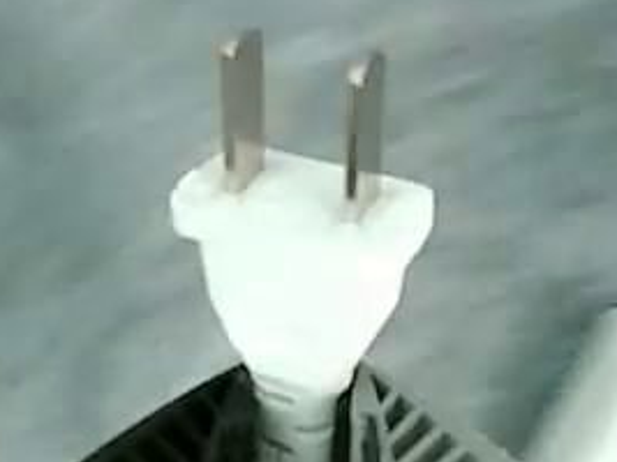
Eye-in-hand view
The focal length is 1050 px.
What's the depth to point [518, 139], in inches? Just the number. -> 6.1
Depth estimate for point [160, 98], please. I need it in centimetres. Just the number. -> 16.1
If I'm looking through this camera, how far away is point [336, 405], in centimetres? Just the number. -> 12.1
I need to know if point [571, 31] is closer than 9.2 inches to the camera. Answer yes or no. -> Yes
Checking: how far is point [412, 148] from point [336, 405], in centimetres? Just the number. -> 5.0
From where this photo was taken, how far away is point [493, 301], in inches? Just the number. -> 6.6
